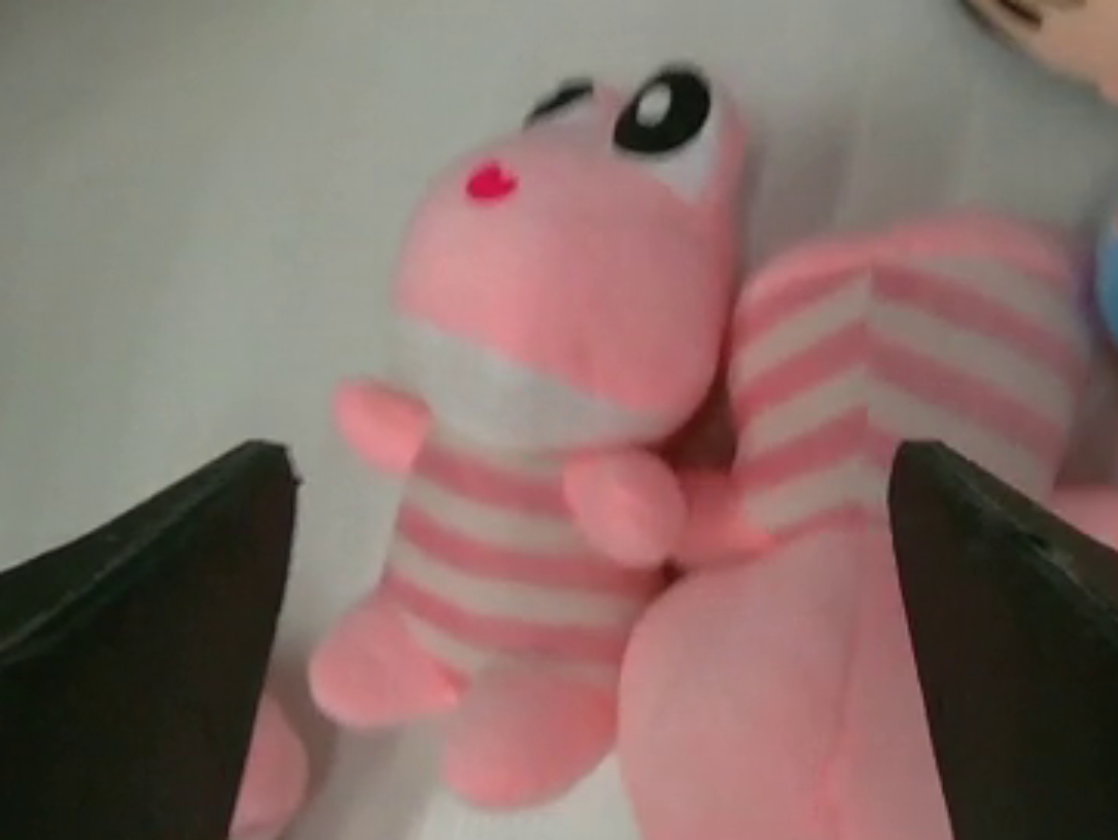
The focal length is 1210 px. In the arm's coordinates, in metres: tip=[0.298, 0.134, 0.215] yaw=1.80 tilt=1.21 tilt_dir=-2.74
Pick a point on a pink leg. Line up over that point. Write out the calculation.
Pink leg: at (378, 680)
Going straight down, the gripper lands at: (846, 555)
Error right in the image ≈ -0.136 m
Error up in the image ≈ -0.027 m
Image right, in the arm's axes = (cos(yaw), sin(yaw)) = (cos(1.80), sin(1.80)) = (-0.227, 0.974)
Image up, in the arm's axes = (-sin(yaw), cos(yaw)) = (-0.974, -0.227)
Move = error right × image right + error up × image up = -0.136 × (-0.227, 0.974) + (-0.027) × (-0.974, -0.227) = (0.057, -0.126) m
New position = tip + move = (0.298, 0.134) + (0.057, -0.126) = (0.355, 0.008) m
Length of the move = √(0.057² + (-0.126)²) = 0.138 m
Lined up before the move (within 0.02 m)? 0.138 ≥ 0.02, so no
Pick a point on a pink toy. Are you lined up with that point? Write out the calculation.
Pink toy: at (569, 257)
Going straight down, the gripper lands at: (846, 555)
Error right in the image ≈ -0.059 m
Error up in the image ≈ 0.071 m
Image right, in the arm's axes = (cos(yaw), sin(yaw)) = (cos(1.80), sin(1.80)) = (-0.227, 0.974)
Image up, in the arm's axes = (-sin(yaw), cos(yaw)) = (-0.974, -0.227)
Move = error right × image right + error up × image up = -0.059 × (-0.227, 0.974) + 0.071 × (-0.974, -0.227) = (-0.056, -0.074) m
New position = tip + move = (0.298, 0.134) + (-0.056, -0.074) = (0.242, 0.060) m
Length of the move = √((-0.056)² + (-0.074)²) = 0.093 m
Lined up (within 0.02 m)? 0.093 ≥ 0.02, so no
